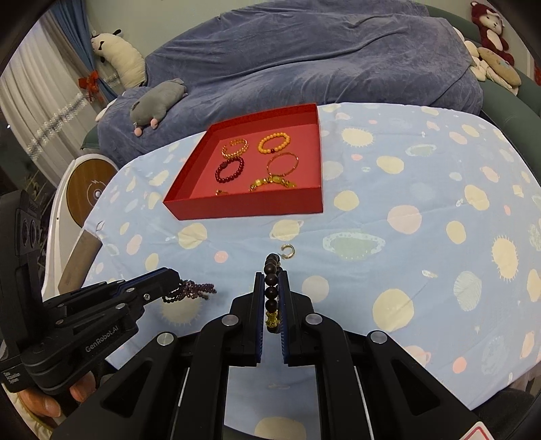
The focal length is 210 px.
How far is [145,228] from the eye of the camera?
13.85 inches

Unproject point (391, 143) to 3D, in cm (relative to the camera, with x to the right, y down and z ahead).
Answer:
(20.9, -14.8, 30.3)

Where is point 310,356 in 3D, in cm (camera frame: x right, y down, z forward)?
(1.4, 4.7, 6.6)

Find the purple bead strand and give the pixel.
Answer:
(194, 290)

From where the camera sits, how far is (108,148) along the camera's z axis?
0.958m

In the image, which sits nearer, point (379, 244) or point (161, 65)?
point (379, 244)

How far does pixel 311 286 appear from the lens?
215 millimetres

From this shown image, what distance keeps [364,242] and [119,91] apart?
6.830 feet

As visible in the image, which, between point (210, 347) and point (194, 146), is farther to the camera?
point (194, 146)

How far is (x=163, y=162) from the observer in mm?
495

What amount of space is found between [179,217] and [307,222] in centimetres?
20.8

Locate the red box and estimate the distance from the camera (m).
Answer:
[243,206], 0.275 m

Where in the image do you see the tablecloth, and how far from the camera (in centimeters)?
(405, 169), 26.3 centimeters

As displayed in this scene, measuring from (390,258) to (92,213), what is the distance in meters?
0.789

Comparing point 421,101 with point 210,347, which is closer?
point 210,347

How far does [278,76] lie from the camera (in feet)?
2.552

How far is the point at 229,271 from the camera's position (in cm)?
25.2

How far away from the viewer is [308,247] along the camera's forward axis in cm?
24.2

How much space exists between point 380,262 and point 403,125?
310mm

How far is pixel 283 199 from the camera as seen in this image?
0.251 m
